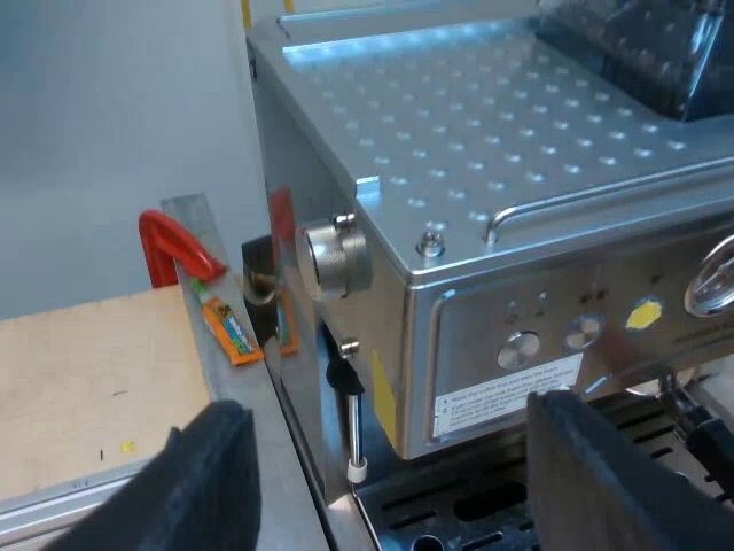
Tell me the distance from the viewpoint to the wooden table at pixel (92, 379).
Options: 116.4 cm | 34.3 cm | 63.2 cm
63.2 cm
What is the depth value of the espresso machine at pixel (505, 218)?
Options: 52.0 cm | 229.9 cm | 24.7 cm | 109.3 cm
24.7 cm
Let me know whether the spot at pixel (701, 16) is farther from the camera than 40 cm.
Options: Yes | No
No
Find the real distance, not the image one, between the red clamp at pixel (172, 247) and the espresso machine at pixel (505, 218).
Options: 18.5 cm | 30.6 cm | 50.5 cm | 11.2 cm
50.5 cm
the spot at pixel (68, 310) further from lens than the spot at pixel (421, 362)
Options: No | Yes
Yes
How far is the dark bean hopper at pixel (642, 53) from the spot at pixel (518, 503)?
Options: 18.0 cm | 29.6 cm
29.6 cm
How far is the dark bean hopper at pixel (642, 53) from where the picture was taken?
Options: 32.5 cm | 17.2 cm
32.5 cm
